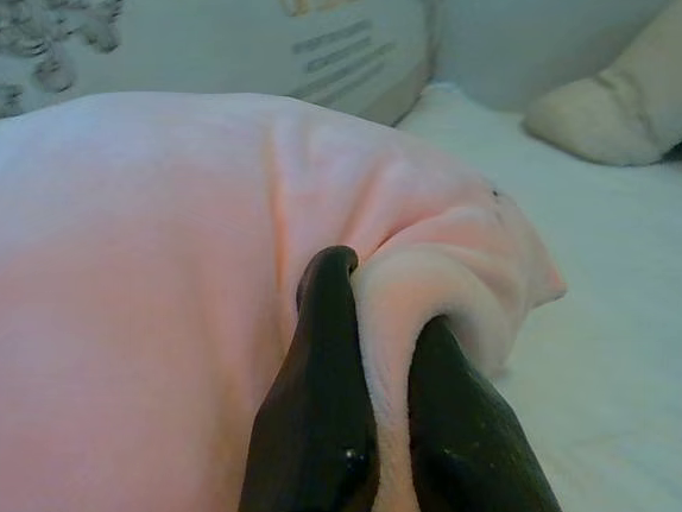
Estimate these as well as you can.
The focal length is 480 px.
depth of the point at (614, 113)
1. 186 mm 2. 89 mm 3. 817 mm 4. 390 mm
3
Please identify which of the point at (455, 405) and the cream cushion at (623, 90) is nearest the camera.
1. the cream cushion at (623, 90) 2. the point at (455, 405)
2
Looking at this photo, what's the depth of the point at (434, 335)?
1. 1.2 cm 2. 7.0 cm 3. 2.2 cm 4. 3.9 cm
2
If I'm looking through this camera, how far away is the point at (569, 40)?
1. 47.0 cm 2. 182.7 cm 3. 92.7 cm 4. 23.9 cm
3
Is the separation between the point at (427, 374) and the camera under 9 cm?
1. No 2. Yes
2
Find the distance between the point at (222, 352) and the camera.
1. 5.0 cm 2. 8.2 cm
2
